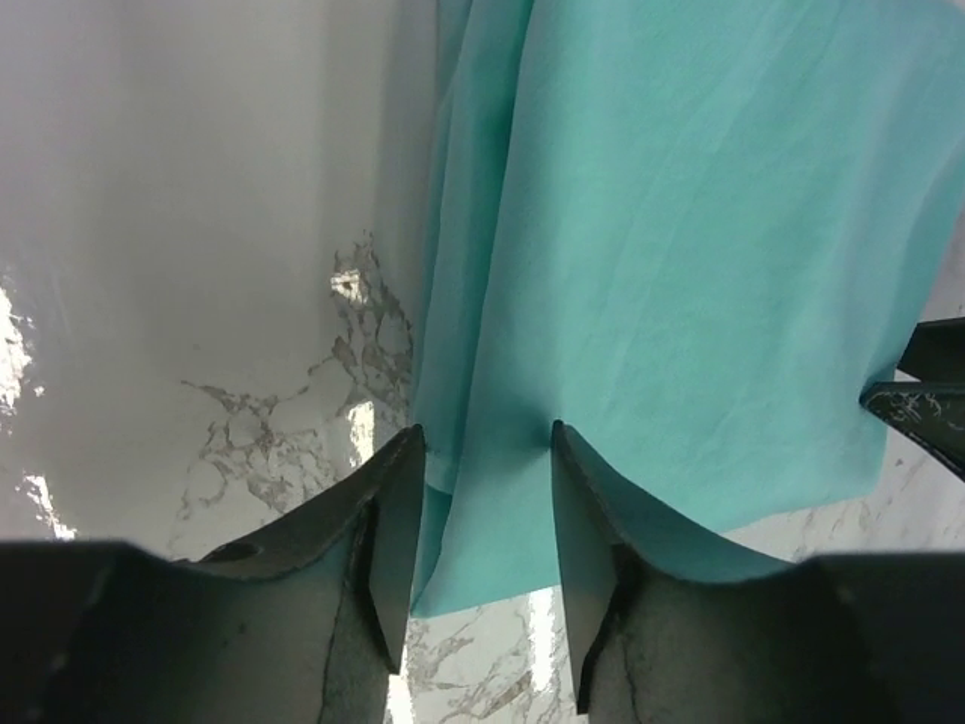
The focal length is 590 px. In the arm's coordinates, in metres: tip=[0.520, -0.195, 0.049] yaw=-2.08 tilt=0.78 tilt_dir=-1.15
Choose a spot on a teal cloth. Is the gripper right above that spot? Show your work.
Teal cloth: at (698, 196)
Where the gripper would land: (460, 422)
Gap right in the picture: about 0.085 m
Gap up in the picture: about 0.058 m
Picture right, in the arm's axes = (cos(yaw), sin(yaw)) = (cos(-2.08), sin(-2.08)) = (-0.487, -0.873)
Picture up, in the arm's axes = (-sin(yaw), cos(yaw)) = (0.873, -0.487)
Move = gap right * picture right + gap up * picture up = 0.085 * (-0.487, -0.873) + 0.058 * (0.873, -0.487) = (0.009, -0.102) m
Target = tip + move = (0.520, -0.195) + (0.009, -0.102) = (0.529, -0.297) m
Length of the move = sqrt(0.009^2 + (-0.102)^2) = 0.102 m
Lined up (within 0.02 m)? 0.102 >= 0.02, so no
